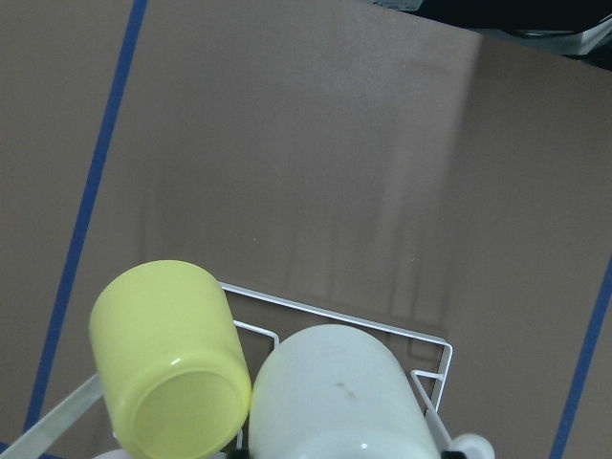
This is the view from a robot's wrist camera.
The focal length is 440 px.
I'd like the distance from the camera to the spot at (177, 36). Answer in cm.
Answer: Around 32.9 centimetres.
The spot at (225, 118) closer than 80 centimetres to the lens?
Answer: Yes.
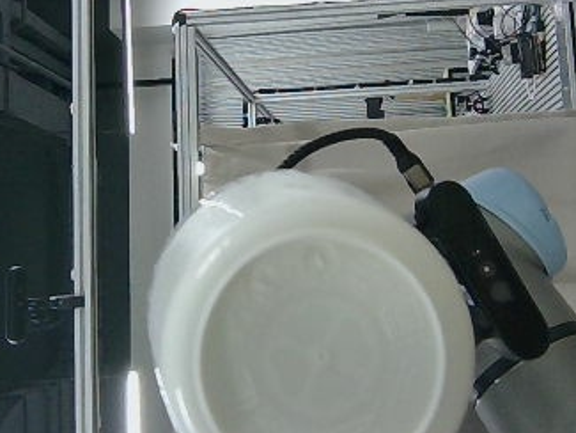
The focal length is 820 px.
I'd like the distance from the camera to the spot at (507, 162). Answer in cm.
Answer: Around 190.0 centimetres.
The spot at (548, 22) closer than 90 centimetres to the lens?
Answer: No.
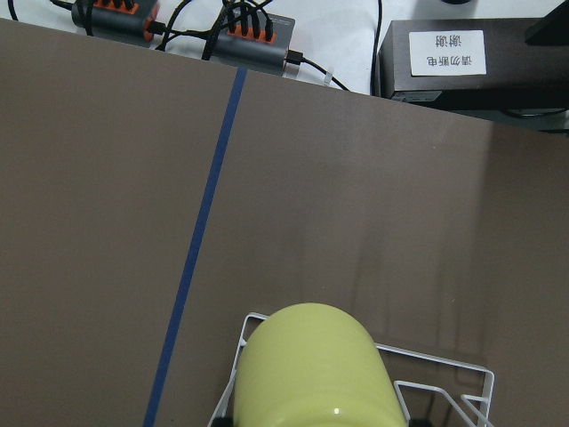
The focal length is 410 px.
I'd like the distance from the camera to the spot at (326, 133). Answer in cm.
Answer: Around 40.1 centimetres.
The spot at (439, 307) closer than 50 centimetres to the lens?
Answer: Yes.
